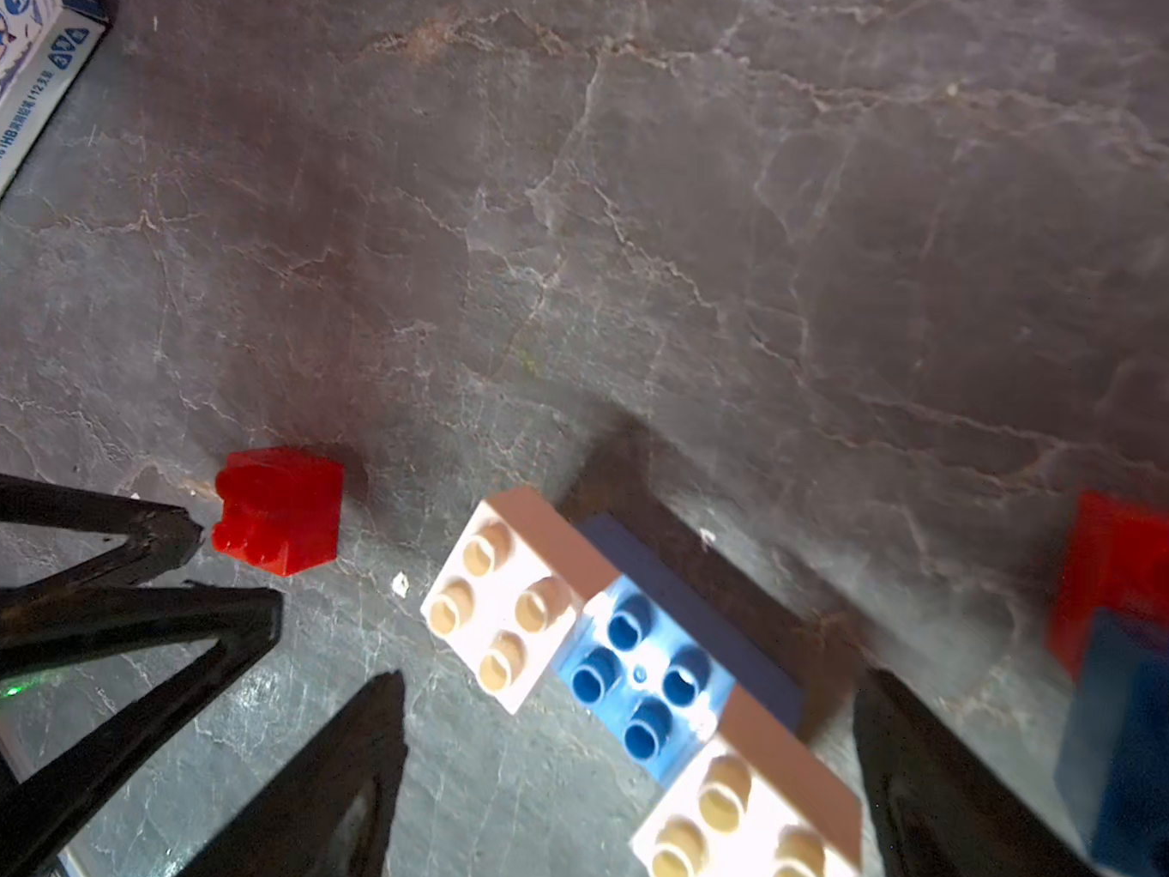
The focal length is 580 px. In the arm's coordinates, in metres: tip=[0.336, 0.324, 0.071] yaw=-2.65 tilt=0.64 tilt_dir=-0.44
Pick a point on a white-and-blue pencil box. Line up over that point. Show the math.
White-and-blue pencil box: pixel (19, 49)
Going straight down, the gripper lands at: (696, 629)
Gap right in the picture ≈ -0.297 m
Gap up in the picture ≈ 0.186 m
Picture right, in the arm's axes = (cos(yaw), sin(yaw)) = (cos(-2.65), sin(-2.65)) = (-0.882, -0.472)
Picture up, in the arm's axes = (-sin(yaw), cos(yaw)) = (0.472, -0.882)
Move = gap right × picture right + gap up × picture up = -0.297 × (-0.882, -0.472) + 0.186 × (0.472, -0.882) = (0.350, -0.024) m
Goal = tip + move = (0.336, 0.324) + (0.350, -0.024) = (0.686, 0.300) m
Distance to move = √(0.350² + (-0.024)²) = 0.351 m
Lined up before moving (within 0.02 m)? 0.351 ≥ 0.02, so no
